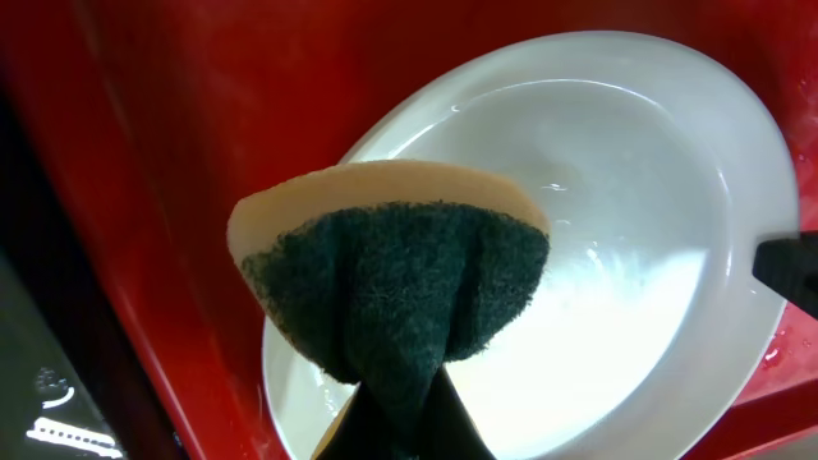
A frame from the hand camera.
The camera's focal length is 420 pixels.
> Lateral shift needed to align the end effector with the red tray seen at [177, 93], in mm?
left by 60 mm
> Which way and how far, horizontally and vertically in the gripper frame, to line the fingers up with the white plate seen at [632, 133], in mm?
right by 76 mm / up by 40 mm
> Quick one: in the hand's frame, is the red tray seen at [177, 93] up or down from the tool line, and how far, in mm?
up by 57 mm
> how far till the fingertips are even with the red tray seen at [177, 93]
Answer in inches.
~1.6 in
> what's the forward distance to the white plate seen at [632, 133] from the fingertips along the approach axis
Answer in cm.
~7.0 cm
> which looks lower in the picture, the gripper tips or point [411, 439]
point [411, 439]
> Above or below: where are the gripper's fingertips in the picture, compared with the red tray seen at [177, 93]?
below
